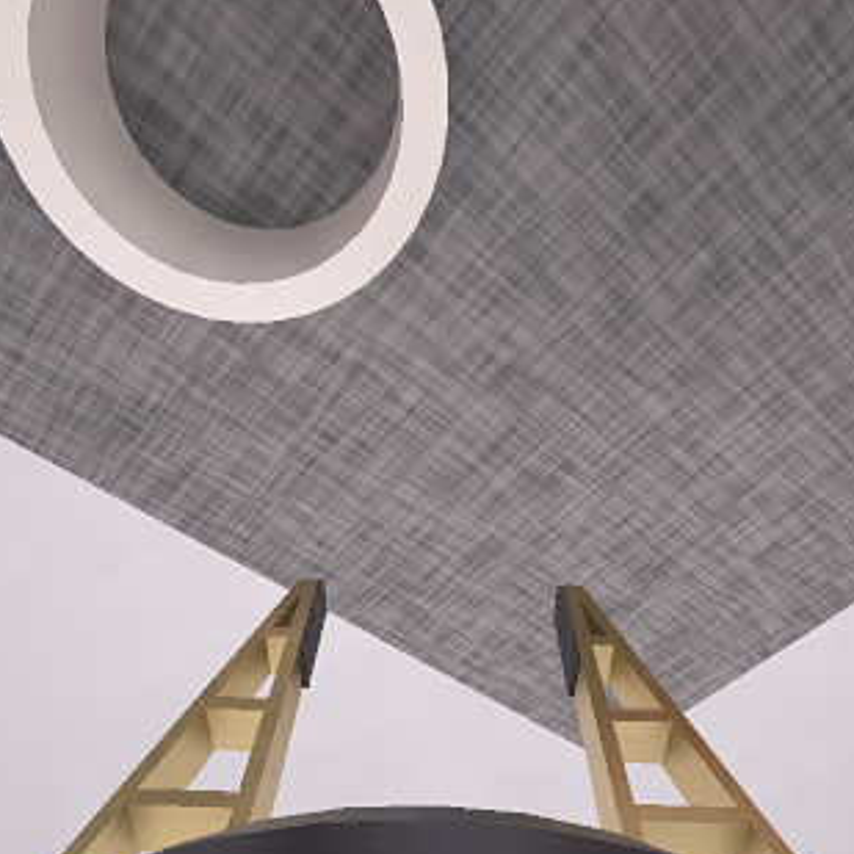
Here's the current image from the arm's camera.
Is the gripper going to be short of the roll of tape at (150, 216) even after moving 50 mm in the direction it points?
a) No
b) Yes
b
Please give the horizontal and the vertical move that line up the jaws with the roll of tape.
a) 75 mm to the left, 41 mm up
b) 75 mm to the left, 41 mm down
c) 75 mm to the right, 41 mm up
d) 75 mm to the right, 41 mm down
a
How far ahead along the tool axis is pixel (811, 272) from the TCP?
a) 643 mm
b) 146 mm
c) 307 mm
b
Compute the displacement from the fingertips to pixel (59, 76) in the end-effector frame.
a) 86 mm to the left, 72 mm up, 92 mm forward
b) 86 mm to the right, 72 mm up, 92 mm forward
c) 86 mm to the right, 72 mm down, 92 mm forward
d) 86 mm to the left, 72 mm down, 92 mm forward
a
